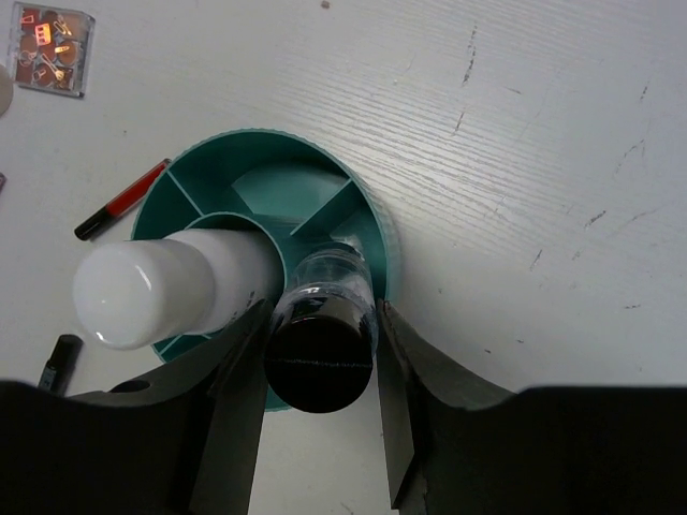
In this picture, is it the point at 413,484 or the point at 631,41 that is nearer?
the point at 413,484

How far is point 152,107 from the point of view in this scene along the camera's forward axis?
33.2 centimetres

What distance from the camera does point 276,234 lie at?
0.631 ft

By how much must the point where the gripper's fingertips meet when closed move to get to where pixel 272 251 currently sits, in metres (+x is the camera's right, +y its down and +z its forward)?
(-0.028, -0.022, 0.054)

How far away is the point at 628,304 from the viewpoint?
10.39 inches

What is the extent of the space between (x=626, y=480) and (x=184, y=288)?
0.132 meters

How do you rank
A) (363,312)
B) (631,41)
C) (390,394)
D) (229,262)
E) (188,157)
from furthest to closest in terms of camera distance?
(631,41), (188,157), (229,262), (363,312), (390,394)

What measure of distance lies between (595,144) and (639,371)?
147 millimetres

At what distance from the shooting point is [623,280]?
0.264 metres

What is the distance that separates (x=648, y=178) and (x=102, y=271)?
298 millimetres

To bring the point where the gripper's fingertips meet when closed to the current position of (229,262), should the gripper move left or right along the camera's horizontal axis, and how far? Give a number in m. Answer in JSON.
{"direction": "left", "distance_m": 0.039}

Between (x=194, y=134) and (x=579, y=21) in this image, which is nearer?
(x=579, y=21)

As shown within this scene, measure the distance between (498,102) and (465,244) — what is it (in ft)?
0.311

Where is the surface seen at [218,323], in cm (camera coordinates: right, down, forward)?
(-5.1, 2.4, 17.2)

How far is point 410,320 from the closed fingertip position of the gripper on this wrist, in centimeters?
15.8

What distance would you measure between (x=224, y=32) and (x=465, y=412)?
34.7 cm

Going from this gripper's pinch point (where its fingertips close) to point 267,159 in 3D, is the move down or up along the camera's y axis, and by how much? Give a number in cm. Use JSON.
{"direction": "up", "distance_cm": 8.0}

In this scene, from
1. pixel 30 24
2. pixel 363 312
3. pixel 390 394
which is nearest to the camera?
pixel 390 394

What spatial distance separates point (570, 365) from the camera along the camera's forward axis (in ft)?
0.899

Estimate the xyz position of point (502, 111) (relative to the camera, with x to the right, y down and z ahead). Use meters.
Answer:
(0.104, -0.100, 0.273)

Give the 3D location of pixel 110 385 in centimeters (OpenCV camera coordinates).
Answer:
(-20.2, 10.6, 36.1)

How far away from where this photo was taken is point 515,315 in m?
0.280

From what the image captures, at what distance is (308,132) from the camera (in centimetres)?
30.4

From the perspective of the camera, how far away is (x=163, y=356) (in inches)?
9.27

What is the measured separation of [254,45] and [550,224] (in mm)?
245

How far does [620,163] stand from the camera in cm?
26.0

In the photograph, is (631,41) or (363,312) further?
(631,41)
